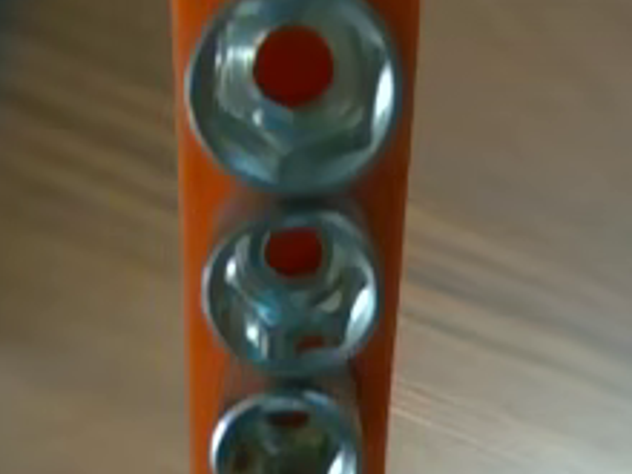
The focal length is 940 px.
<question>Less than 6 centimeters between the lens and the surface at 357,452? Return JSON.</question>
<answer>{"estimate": false}</answer>
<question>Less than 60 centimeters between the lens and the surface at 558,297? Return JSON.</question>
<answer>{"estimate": true}</answer>
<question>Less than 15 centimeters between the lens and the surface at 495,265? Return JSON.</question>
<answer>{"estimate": false}</answer>
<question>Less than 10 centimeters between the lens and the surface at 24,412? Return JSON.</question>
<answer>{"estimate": false}</answer>
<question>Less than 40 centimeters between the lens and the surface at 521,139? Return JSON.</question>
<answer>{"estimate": true}</answer>
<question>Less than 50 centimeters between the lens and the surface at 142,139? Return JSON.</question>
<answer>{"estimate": true}</answer>
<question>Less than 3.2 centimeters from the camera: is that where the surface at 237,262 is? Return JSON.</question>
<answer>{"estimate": false}</answer>
